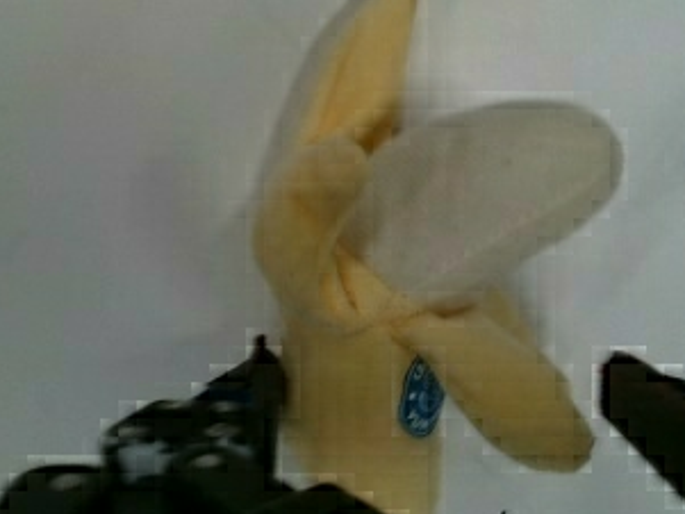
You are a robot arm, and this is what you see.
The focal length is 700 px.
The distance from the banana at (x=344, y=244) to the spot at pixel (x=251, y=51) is 2.1 in.
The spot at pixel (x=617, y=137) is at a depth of 6.7 in.
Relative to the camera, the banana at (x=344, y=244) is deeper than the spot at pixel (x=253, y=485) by 2.7 in.
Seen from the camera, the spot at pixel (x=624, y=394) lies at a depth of 6.4 in.
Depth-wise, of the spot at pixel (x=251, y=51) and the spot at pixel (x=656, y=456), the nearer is the spot at pixel (x=656, y=456).
